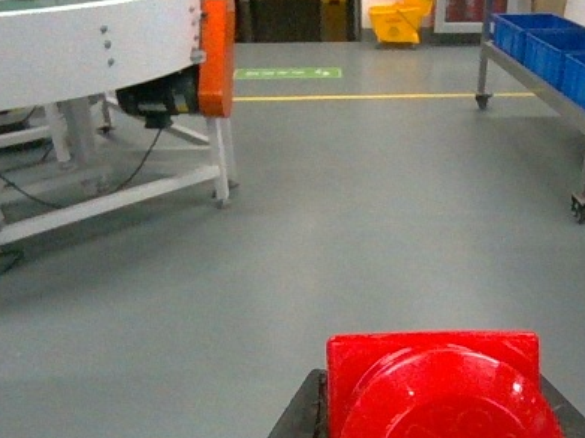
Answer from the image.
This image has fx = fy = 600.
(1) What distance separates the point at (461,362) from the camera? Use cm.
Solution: about 7.1 centimetres
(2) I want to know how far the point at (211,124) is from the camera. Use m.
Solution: about 2.369 metres
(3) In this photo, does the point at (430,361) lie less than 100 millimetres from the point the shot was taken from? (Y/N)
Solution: Y
